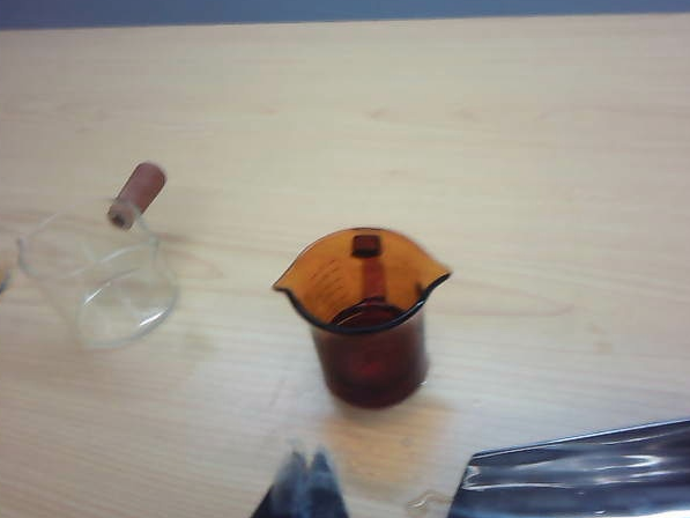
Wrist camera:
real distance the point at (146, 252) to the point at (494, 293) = 21.2 centimetres
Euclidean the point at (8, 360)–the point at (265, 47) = 39.2 centimetres
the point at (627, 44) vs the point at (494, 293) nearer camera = The point at (494, 293)
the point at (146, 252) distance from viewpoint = 33.4 centimetres
